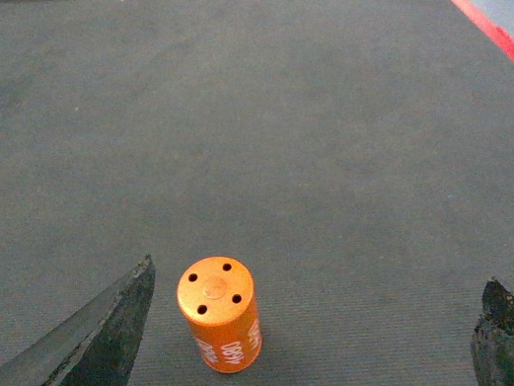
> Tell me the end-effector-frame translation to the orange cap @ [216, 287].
Move the gripper 4.0 centimeters to the left, 9.5 centimeters down and 9.4 centimeters forward.
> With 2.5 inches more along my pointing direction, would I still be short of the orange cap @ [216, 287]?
Yes.
